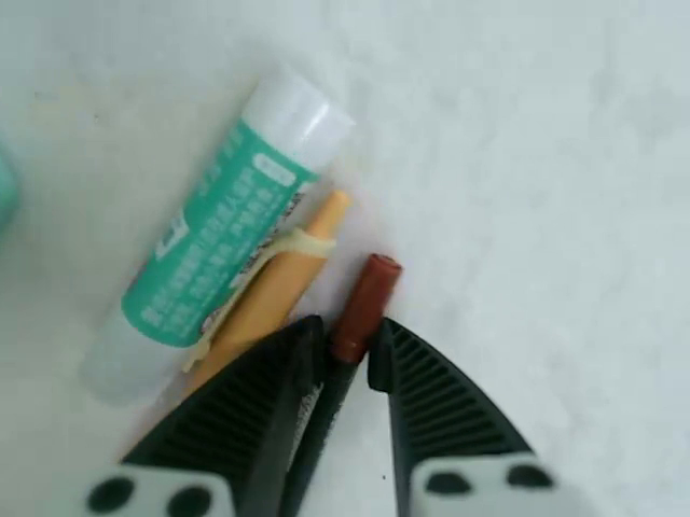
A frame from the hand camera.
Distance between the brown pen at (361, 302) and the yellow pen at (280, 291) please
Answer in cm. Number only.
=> 2.3
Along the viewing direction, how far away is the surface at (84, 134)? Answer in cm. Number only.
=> 11.6
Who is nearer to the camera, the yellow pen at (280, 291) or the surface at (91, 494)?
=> surface at (91, 494)
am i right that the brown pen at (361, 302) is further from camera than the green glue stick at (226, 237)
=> Yes.
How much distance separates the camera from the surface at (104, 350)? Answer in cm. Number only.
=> 11.6
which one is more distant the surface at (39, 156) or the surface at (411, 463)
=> surface at (39, 156)
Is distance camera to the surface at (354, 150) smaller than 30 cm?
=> Yes.
